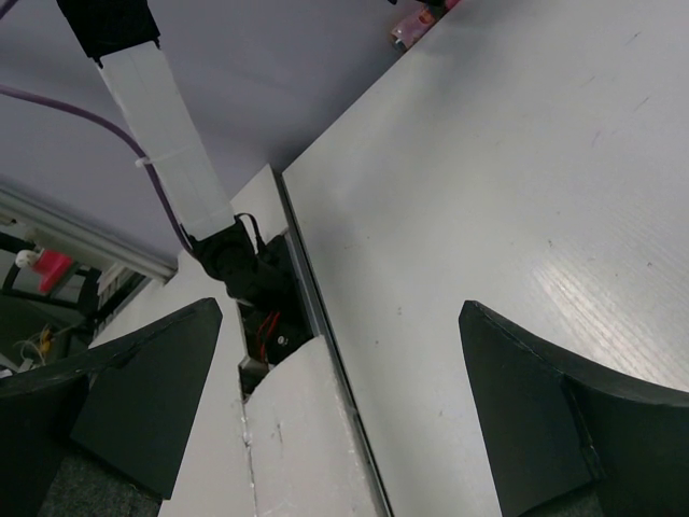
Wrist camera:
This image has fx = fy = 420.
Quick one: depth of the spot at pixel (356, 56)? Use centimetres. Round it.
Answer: about 69 centimetres
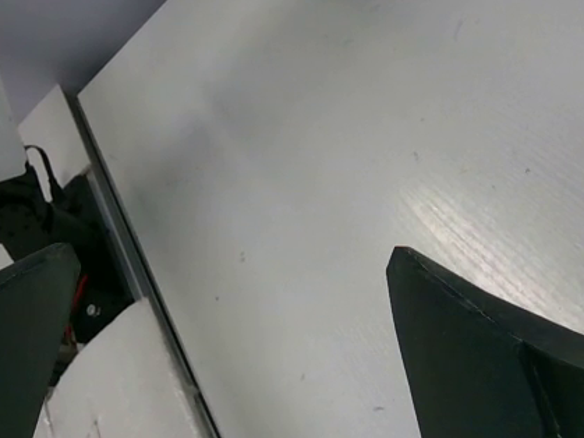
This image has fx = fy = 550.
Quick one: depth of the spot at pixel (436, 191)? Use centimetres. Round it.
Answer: about 39 centimetres
